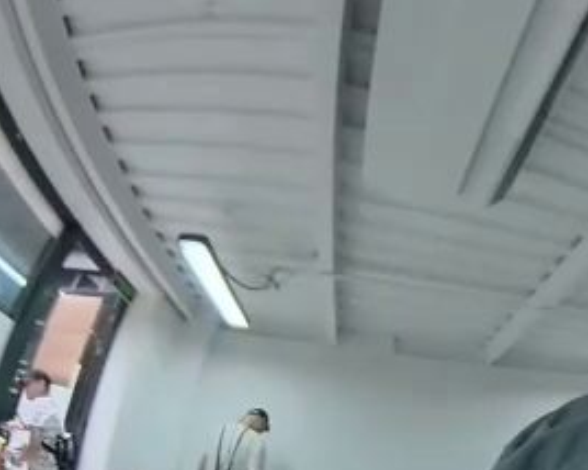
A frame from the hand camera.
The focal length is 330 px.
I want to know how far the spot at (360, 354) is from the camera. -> It's 3.49 meters away.
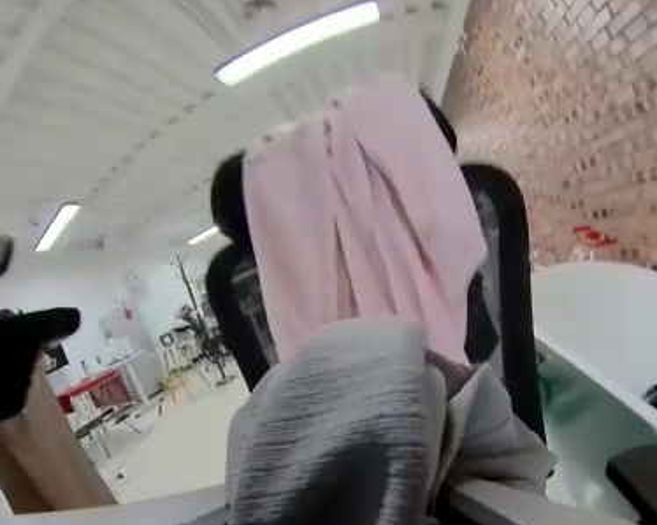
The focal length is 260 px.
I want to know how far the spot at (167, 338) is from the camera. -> It's 3.06 meters away.
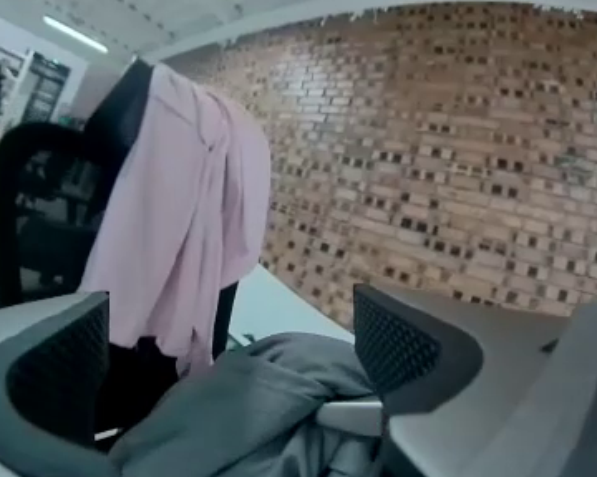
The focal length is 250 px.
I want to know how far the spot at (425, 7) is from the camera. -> It's 1.11 meters away.
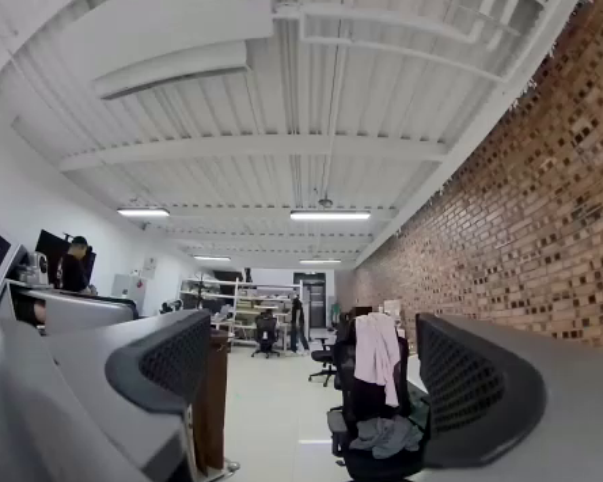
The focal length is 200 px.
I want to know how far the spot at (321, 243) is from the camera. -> It's 5.20 meters away.
